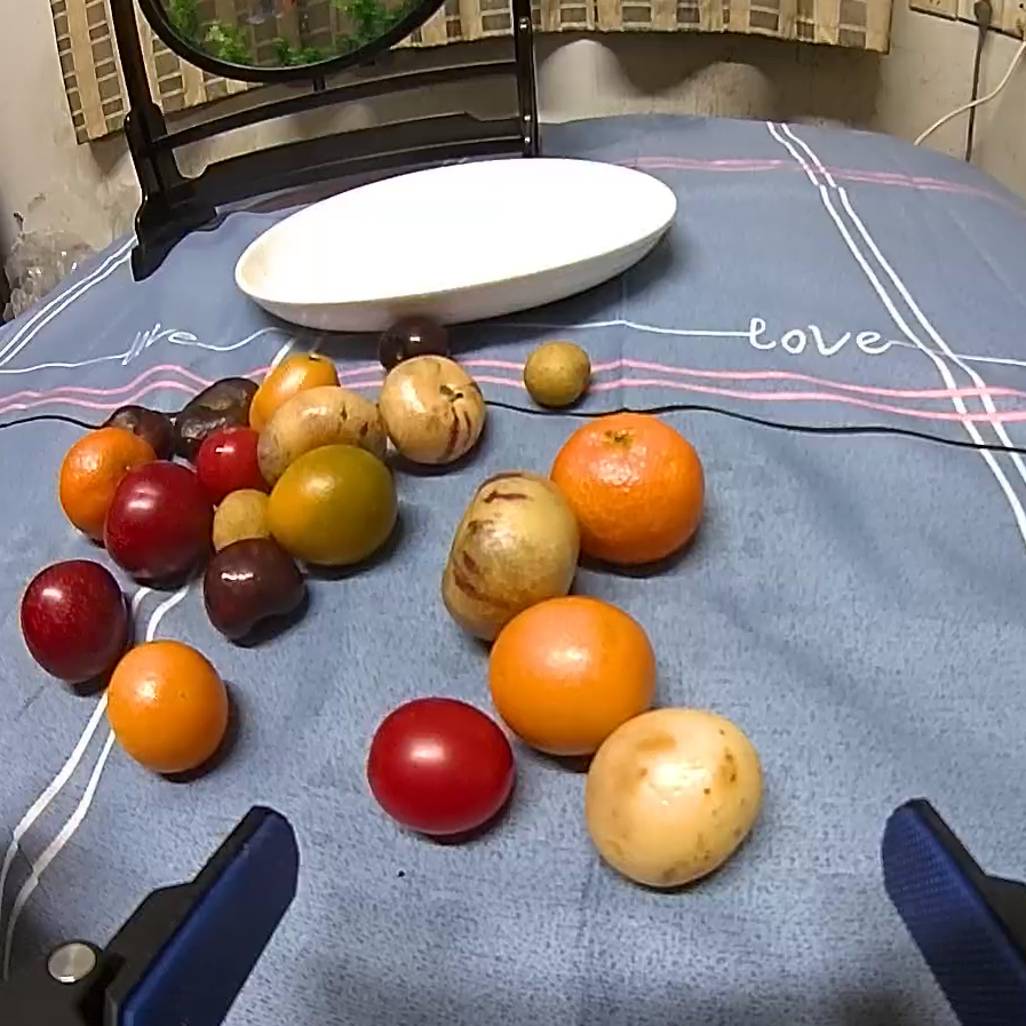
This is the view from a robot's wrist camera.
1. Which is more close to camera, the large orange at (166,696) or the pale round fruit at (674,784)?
the pale round fruit
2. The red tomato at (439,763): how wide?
0.034 meters
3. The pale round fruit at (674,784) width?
0.036 meters
